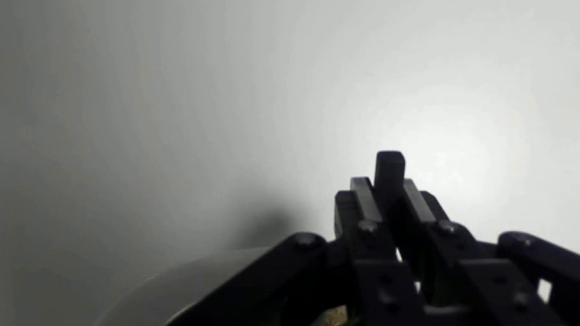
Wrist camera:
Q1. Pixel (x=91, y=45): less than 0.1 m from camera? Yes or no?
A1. No.

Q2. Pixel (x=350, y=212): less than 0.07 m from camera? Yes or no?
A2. No.

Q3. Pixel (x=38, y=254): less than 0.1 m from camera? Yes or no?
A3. No.

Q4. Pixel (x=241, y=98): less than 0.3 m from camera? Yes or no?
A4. Yes.

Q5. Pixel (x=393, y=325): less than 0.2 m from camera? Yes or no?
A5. Yes.

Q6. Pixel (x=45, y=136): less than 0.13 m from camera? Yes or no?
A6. No.

